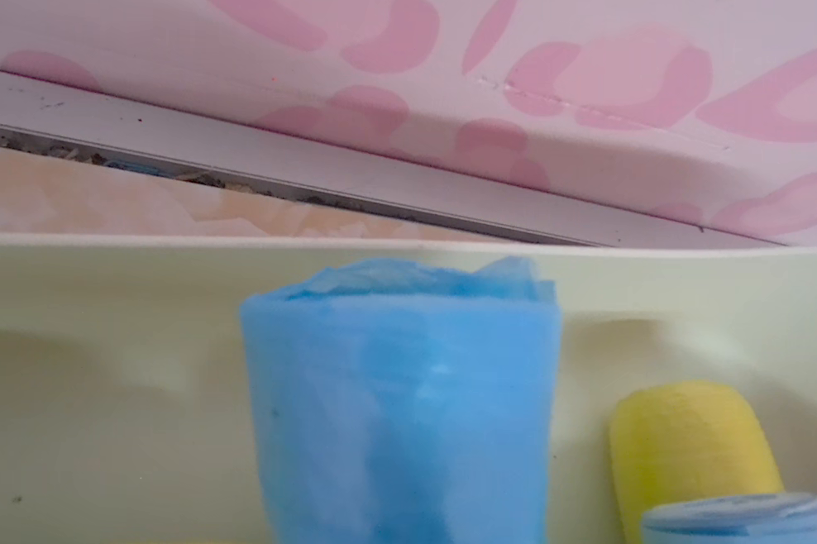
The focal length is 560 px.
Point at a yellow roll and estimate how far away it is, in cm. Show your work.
Position in the image: (690, 450)
Endpoints: (617, 500), (752, 412)
Apparent span = √((752 - 617)² + (500 - 412)²) = 161 px
Real span ≈ 5.0 cm
Distance from the camera = focal length · real span / apparent span = 560 · 5.0 / 161 = 17.4 cm
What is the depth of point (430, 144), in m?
0.23
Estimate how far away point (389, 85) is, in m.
0.20
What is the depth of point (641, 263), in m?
0.15
